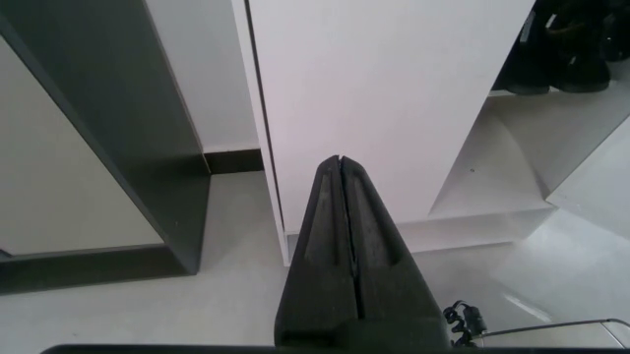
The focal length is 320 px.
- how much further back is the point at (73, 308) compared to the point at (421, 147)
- 0.190 meters
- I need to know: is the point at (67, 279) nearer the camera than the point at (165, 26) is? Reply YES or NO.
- NO
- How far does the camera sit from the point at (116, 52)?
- 0.422 meters
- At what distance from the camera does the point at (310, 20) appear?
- 0.286 meters
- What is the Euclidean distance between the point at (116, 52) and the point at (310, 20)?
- 0.293 meters
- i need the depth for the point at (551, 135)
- 0.576 meters
